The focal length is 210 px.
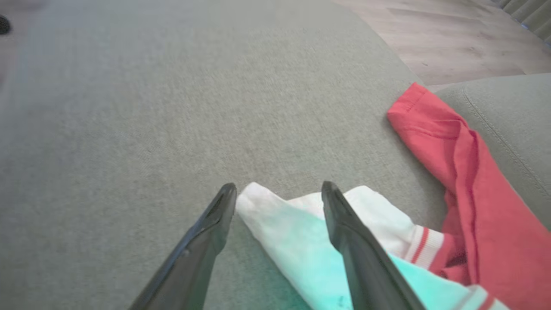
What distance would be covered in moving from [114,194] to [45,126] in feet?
0.30

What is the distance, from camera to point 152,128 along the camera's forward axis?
157 mm

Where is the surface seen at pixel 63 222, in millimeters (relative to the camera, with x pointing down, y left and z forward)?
(30, 128, 123)

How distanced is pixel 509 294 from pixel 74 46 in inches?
14.98

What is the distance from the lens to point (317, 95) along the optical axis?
20.2cm

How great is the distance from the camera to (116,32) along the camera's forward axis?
0.21m

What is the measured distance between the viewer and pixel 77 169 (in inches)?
5.44

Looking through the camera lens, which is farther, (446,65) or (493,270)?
(446,65)

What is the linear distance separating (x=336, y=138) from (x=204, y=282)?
14.8 centimetres

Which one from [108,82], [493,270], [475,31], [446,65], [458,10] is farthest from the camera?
[458,10]

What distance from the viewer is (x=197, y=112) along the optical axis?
0.553 feet

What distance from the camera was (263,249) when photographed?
12.6cm

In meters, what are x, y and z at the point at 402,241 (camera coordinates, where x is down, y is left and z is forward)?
(0.042, -0.077, 0.128)

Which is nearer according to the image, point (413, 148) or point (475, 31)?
point (413, 148)

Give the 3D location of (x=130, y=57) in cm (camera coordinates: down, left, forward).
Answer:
(-10.6, 13.4, 19.1)

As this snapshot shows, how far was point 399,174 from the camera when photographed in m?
0.17

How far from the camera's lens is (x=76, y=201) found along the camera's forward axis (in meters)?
0.13

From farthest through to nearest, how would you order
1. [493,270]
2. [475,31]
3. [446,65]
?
1. [475,31]
2. [446,65]
3. [493,270]

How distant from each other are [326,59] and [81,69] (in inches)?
9.46

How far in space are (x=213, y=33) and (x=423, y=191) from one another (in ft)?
0.84

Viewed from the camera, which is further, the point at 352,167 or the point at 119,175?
the point at 352,167

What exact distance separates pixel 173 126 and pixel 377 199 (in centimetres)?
15.5

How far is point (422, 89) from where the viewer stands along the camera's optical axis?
0.737 feet
